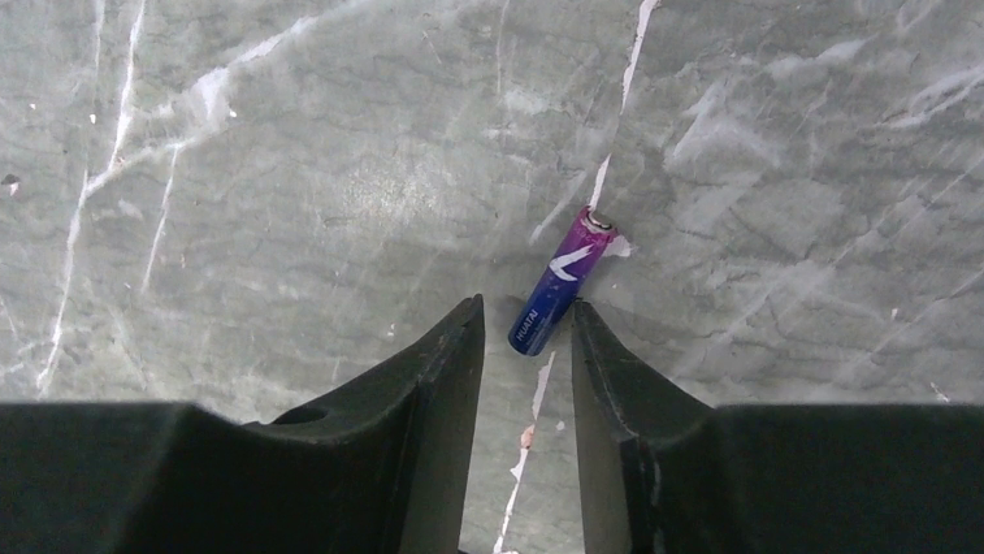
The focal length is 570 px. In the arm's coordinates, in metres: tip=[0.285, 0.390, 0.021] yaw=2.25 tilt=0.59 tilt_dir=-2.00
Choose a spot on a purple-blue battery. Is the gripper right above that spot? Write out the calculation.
Purple-blue battery: at (592, 234)
Where the gripper would land: (528, 305)
Gap right in the picture: about 0.016 m
Gap up in the picture: about 0.022 m
Picture right, in the arm's axes = (cos(yaw), sin(yaw)) = (cos(2.25), sin(2.25)) = (-0.628, 0.778)
Picture up, in the arm's axes = (-sin(yaw), cos(yaw)) = (-0.778, -0.628)
Move = gap right * picture right + gap up * picture up = 0.016 * (-0.628, 0.778) + 0.022 * (-0.778, -0.628) = (-0.027, -0.001) m
Goal = tip + move = (0.285, 0.390) + (-0.027, -0.001) = (0.258, 0.389) m
Distance to move = sqrt((-0.027)^2 + (-0.001)^2) = 0.027 m
Lined up (within 0.02 m)? 0.027 >= 0.02, so no
